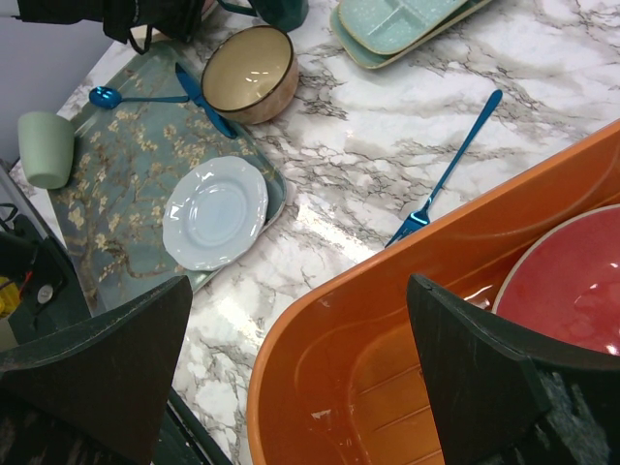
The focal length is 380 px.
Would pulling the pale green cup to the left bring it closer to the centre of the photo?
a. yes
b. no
b

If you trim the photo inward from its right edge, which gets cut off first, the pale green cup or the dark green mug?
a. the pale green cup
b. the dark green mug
b

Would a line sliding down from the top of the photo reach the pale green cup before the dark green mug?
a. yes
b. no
b

